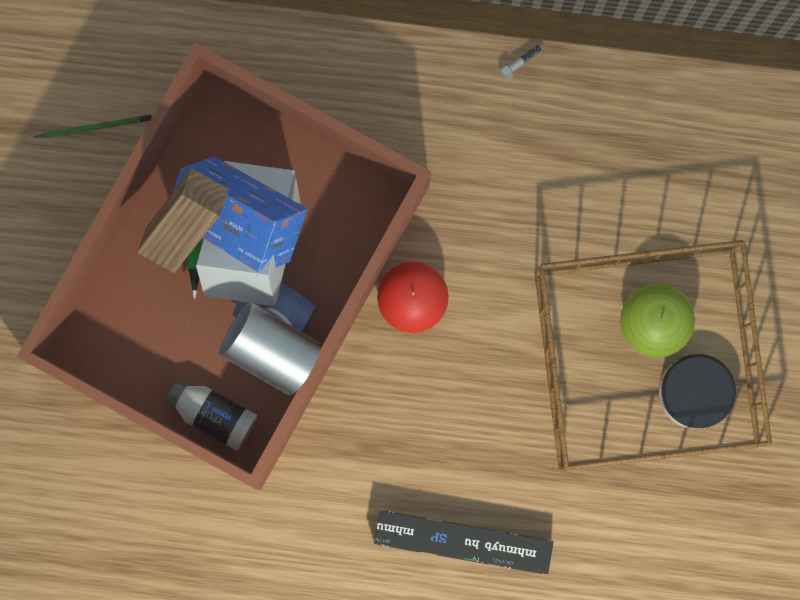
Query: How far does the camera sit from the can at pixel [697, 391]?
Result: About 8.5 ft.
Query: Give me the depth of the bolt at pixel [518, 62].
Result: About 8.7 ft.
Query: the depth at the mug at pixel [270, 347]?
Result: About 8.2 ft.
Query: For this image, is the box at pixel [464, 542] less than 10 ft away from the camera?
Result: Yes.
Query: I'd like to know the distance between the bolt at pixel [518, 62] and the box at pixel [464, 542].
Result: About 1.8 ft.
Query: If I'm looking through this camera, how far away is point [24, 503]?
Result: About 8.6 ft.
